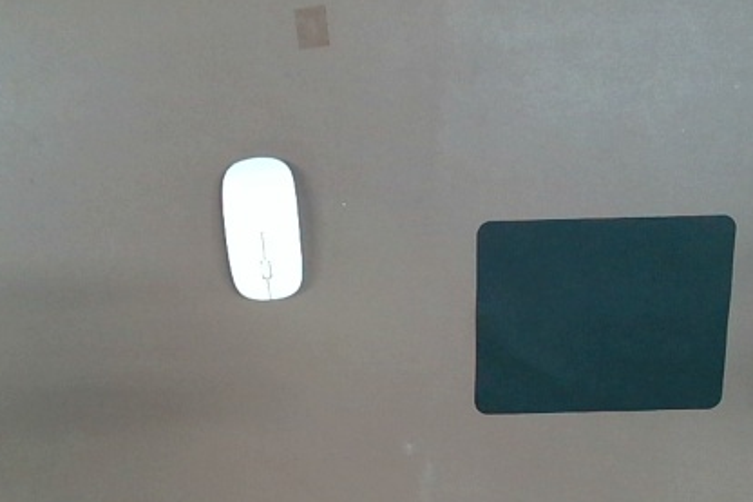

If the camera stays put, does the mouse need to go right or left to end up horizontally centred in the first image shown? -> Right
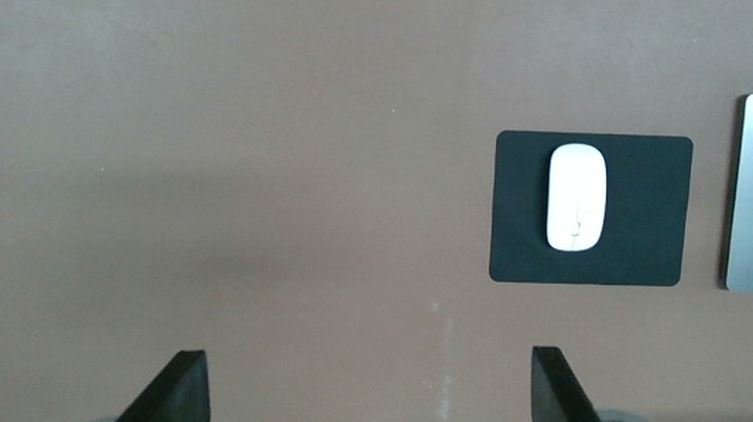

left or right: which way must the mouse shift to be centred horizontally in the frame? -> Left
